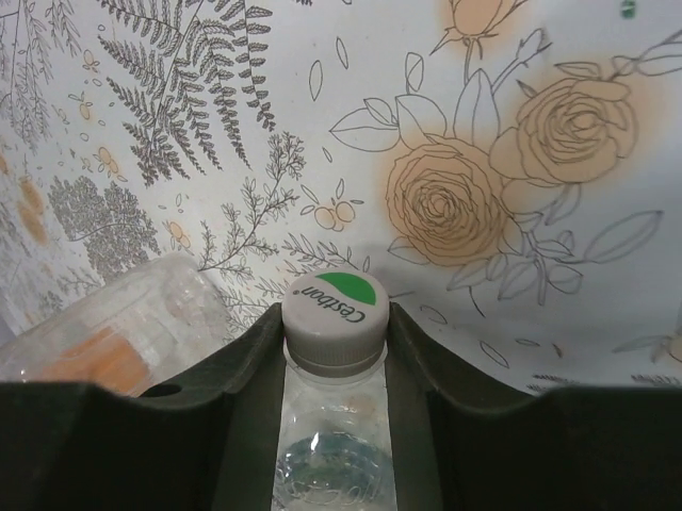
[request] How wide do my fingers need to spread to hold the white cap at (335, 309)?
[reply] 32 millimeters
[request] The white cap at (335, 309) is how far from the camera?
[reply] It's roughly 131 millimeters from the lens.
